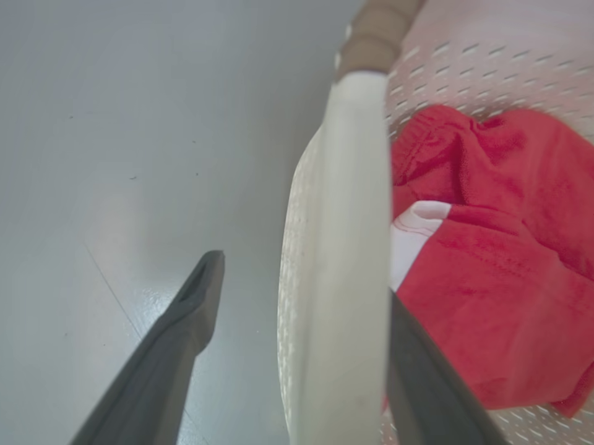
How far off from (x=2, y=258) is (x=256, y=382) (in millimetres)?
182

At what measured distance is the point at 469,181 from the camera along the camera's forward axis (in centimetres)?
15.5

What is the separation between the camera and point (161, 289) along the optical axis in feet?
0.646

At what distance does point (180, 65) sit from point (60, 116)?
84 mm

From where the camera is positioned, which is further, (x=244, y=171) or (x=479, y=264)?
(x=244, y=171)

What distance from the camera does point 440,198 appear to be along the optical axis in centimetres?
16.2

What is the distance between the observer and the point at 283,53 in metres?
0.203

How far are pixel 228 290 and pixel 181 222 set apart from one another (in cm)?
5.5

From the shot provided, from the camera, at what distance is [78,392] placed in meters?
0.189

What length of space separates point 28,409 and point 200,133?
212 mm

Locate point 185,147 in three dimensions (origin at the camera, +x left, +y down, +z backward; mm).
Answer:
(75, -51, -199)

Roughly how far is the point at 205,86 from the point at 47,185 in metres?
0.119

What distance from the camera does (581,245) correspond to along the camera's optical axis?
173 mm

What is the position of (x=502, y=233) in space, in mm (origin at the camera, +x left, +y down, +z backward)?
(-100, 5, -148)

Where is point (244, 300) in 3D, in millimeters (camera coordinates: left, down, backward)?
(37, 53, -205)

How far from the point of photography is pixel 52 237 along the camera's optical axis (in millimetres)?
184

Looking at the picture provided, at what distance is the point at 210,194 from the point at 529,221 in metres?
0.193

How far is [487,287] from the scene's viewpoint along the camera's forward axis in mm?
154

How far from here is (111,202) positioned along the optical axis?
19.0 centimetres
